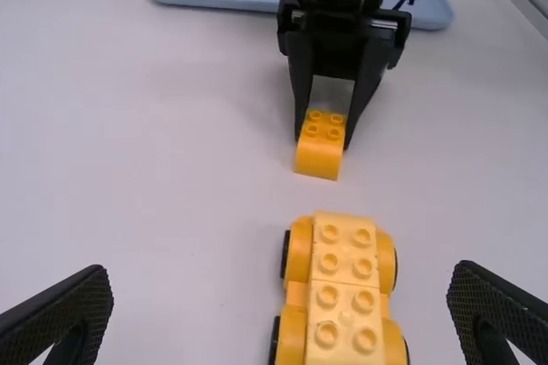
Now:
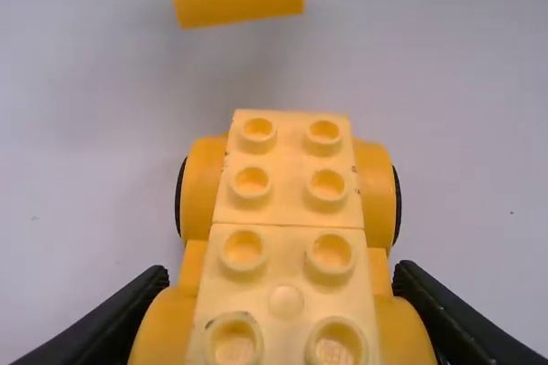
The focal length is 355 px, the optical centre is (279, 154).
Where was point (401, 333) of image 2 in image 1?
[391, 337]
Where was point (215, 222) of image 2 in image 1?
[313, 279]
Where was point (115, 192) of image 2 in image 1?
[232, 240]
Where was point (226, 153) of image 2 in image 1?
[315, 242]
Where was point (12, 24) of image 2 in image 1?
[142, 99]
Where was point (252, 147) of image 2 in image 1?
[328, 240]
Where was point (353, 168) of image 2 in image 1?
[376, 255]
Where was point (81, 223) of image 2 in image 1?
[215, 258]
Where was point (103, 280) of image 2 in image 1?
[233, 293]
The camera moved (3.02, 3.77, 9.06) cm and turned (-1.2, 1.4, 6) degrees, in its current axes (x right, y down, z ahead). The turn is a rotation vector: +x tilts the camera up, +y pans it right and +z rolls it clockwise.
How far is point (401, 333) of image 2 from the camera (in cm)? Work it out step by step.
Same point in image 1: (391, 337)
Lens distortion: small
With the camera's turn undone = (391, 337) rotated by (1.2, -1.4, -6) degrees = (398, 314)
Parallax in y = 314 - 333 = -19 px
Pixels from centre = 314 - 154 = 160 px
Depth = (focal length × move down - pixels from centre × move ahead) / parallax = (355 × 3.77 - 160 × 9.06) / (-19) = (1338.35 - 1449.6) / (-19) = -111.25 / (-19) = 5.9 cm
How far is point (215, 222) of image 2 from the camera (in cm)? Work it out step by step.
Same point in image 1: (313, 279)
Lens distortion: small
With the camera's turn undone = (313, 279) rotated by (1.2, -1.4, -6) degrees = (316, 267)
Parallax in x = 316 - 215 = 101 px
Pixels from centre = 316 - 279 = 37 px
Depth = (focal length × move right - pixels from centre × move ahead) / parallax = (355 × 3.02 - 37 × 9.06) / 101 = (1072.1 - 335.22) / 101 = 736.88 / 101 = 7.3 cm
